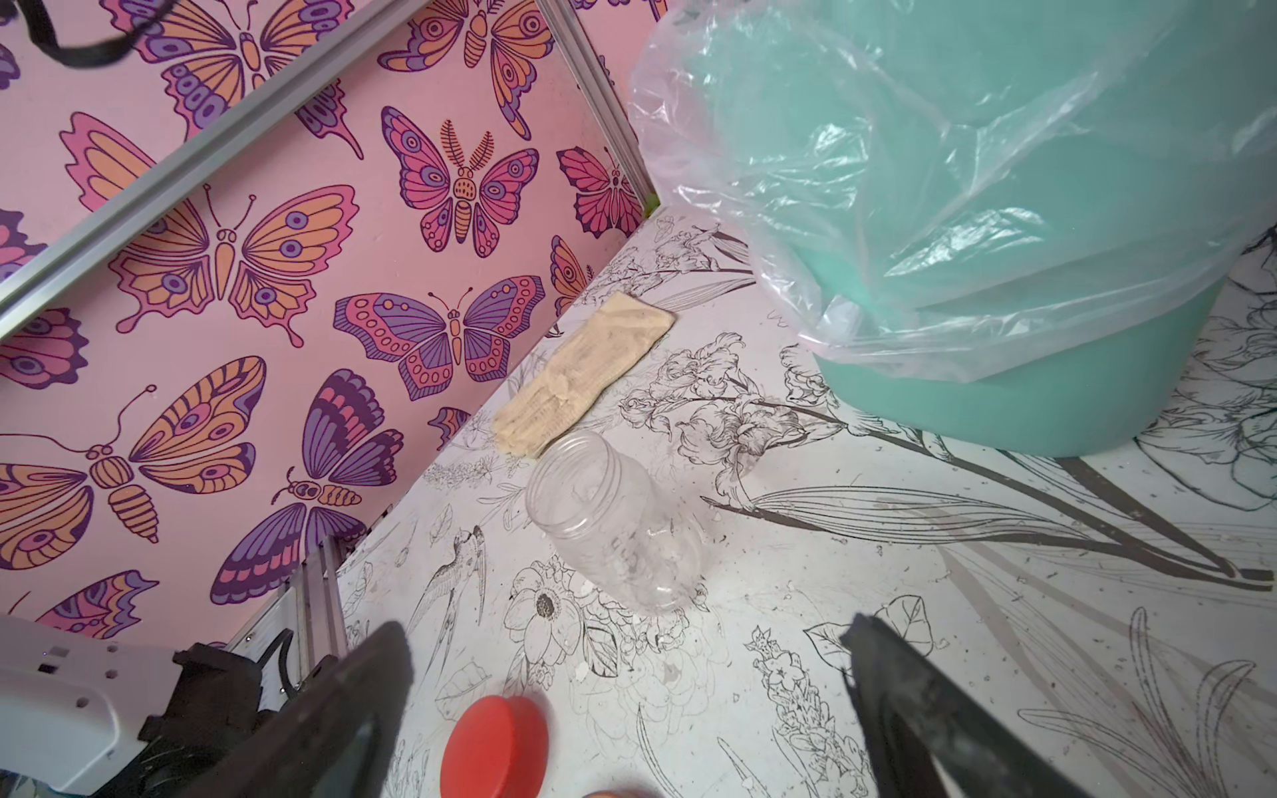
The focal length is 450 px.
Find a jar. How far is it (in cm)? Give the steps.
Pixel: (622, 533)
Edge pixels: (575, 568), (657, 485)
Size in pixels = √((657 − 575)² + (568 − 485)²) = 117 px
Physical size ≈ 6.6 cm
Distance from the camera = focal length × physical size ÷ size in pixels = 450 × 6.6 ÷ 117 = 25.4 cm
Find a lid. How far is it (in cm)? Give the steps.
Pixel: (499, 743)
Edge pixels: (446, 746), (547, 746)
Size in pixels = 547 − 446 = 101 px
Physical size ≈ 7.2 cm
Distance from the camera = focal length × physical size ÷ size in pixels = 450 × 7.2 ÷ 101 = 32.1 cm
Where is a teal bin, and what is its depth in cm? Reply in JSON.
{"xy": [1079, 400], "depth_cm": 21.0}
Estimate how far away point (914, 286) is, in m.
0.18
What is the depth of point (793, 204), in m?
0.17
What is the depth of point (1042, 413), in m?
0.22
